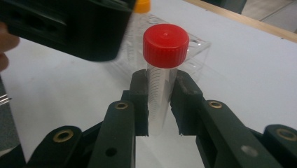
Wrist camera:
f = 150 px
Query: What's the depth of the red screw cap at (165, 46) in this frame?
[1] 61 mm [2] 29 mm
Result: [1]
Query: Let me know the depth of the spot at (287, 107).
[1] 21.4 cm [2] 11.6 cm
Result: [1]
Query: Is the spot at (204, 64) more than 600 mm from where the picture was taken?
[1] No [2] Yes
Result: [1]
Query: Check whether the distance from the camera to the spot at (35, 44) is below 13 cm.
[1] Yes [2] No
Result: [2]
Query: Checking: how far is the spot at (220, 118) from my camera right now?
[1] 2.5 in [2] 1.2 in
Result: [1]
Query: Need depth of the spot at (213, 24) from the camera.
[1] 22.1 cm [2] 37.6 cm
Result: [2]
